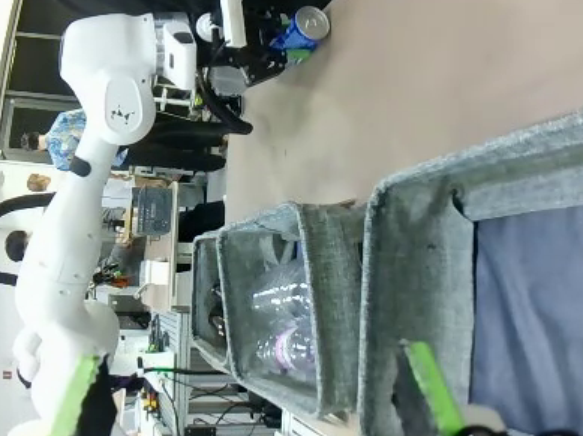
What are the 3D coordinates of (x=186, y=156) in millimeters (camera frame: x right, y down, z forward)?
(-908, -534, 4601)

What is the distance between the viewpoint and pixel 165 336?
262.5 centimetres

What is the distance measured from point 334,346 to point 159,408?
246.6cm

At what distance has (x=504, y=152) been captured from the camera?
29.9cm

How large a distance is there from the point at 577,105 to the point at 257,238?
0.52 metres

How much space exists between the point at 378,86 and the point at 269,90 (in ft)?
1.33

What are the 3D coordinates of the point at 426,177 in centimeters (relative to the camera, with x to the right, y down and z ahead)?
(10.2, -3.0, 39.7)

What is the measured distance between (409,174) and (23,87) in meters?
5.73

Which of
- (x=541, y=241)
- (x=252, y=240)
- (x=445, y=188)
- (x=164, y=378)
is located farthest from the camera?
(x=164, y=378)

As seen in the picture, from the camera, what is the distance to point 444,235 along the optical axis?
45.1 centimetres

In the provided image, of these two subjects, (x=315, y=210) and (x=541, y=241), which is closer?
(x=541, y=241)

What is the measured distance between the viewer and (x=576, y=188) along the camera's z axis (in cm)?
32.8

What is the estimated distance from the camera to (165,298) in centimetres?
240.0

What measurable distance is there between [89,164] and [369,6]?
0.42 meters

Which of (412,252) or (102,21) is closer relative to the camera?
(412,252)

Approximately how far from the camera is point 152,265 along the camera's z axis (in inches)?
100.49

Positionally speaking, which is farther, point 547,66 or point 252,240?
point 252,240

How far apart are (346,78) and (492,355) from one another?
41.3 centimetres

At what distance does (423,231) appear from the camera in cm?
45.4

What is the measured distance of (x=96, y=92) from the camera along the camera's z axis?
0.65 meters

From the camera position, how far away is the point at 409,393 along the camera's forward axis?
0.13 meters

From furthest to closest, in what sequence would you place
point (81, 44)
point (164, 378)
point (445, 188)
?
point (164, 378) > point (81, 44) > point (445, 188)

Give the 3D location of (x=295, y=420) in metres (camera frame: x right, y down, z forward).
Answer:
(0.015, 0.429, 1.091)
